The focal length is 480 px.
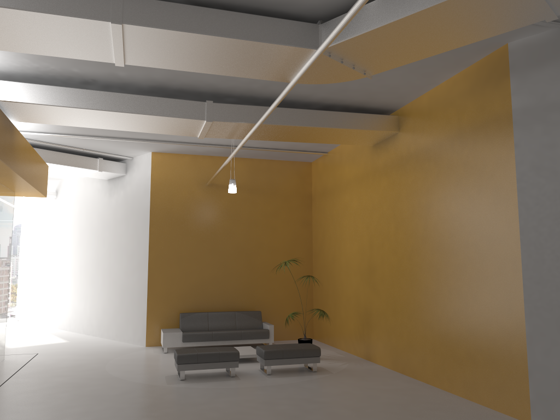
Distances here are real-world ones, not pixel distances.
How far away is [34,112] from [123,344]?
6192mm

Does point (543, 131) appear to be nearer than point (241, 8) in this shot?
No

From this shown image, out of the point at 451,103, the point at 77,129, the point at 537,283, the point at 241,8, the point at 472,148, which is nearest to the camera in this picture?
the point at 241,8

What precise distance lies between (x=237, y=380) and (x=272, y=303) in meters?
4.35

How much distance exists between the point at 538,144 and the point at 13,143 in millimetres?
7433

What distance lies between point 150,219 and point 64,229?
15.6 ft

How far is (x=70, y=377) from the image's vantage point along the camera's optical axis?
7.85 meters

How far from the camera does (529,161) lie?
569 cm

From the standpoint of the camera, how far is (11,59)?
643 cm

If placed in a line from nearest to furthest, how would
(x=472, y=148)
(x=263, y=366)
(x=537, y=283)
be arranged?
(x=537, y=283)
(x=472, y=148)
(x=263, y=366)

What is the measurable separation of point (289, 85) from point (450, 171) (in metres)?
2.95

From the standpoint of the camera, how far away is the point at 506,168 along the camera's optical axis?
5937mm

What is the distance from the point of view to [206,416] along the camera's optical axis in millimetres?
5747

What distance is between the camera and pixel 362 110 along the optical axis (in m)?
8.53

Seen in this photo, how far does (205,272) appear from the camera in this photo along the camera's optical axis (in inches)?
454

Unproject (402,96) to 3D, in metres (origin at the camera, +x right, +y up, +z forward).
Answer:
(1.98, 1.83, 7.83)

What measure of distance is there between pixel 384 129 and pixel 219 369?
5.04m

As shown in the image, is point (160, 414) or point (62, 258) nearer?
point (160, 414)

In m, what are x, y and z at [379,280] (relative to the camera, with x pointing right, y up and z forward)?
(1.83, -1.30, 8.93)

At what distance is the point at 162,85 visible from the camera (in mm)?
7322

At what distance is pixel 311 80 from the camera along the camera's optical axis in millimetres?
6126

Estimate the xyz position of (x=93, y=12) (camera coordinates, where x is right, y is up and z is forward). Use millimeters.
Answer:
(-1785, 1884, 4635)
